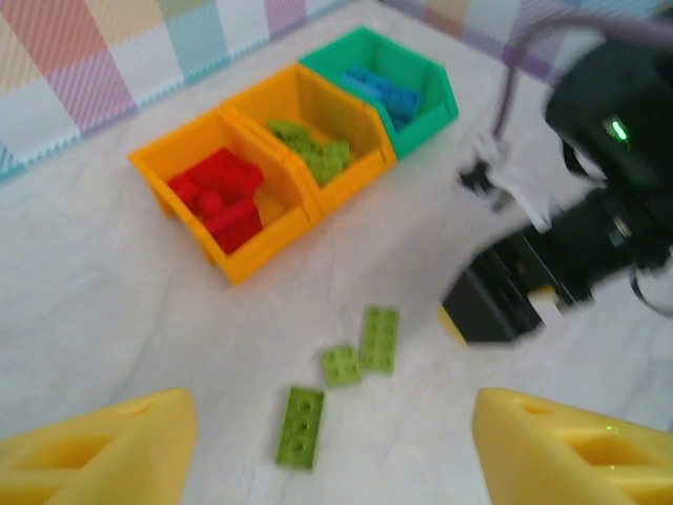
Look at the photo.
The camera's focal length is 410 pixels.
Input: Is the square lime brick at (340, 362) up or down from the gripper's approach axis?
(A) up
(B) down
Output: B
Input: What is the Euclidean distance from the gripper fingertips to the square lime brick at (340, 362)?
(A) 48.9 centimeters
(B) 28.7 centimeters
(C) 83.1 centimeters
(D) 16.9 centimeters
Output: B
